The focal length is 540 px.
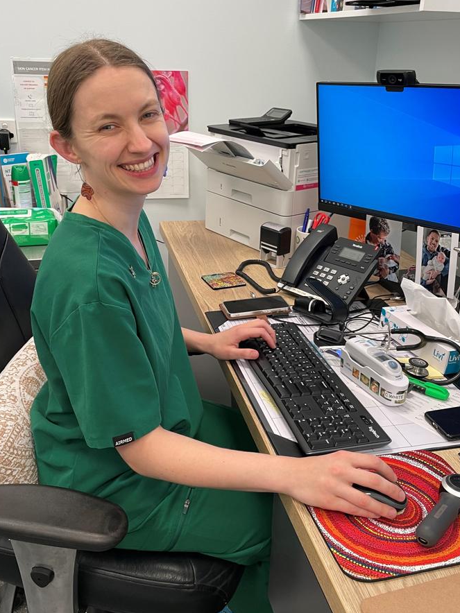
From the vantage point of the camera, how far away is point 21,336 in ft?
3.55

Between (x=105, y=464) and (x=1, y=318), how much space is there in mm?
355

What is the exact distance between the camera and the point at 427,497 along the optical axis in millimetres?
734

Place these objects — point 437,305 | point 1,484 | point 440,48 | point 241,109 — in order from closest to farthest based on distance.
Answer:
point 1,484, point 437,305, point 440,48, point 241,109

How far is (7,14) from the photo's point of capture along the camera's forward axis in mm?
1804

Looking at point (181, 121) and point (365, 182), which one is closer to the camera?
point (365, 182)

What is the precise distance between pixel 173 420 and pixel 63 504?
0.76 feet

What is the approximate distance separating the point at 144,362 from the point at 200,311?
562mm

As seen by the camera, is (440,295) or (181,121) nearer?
(440,295)

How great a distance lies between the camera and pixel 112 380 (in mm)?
778

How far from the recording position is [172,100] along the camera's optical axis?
6.73ft

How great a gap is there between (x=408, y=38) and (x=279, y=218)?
3.17ft

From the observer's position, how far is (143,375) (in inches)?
31.8

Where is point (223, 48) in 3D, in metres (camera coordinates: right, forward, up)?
(-0.02, 2.04, 0.99)

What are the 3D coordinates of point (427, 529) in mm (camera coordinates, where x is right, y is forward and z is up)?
(237, 657, -268)

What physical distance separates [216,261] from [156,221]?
651mm

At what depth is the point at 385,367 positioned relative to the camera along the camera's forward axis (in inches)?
36.8

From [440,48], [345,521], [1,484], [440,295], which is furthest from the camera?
[440,48]

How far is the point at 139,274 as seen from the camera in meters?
0.91

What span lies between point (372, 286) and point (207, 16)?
123 centimetres

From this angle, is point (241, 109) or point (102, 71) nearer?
point (102, 71)

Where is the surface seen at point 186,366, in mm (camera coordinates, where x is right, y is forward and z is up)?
(-89, 1113, -124)

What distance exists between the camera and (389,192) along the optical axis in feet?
4.54
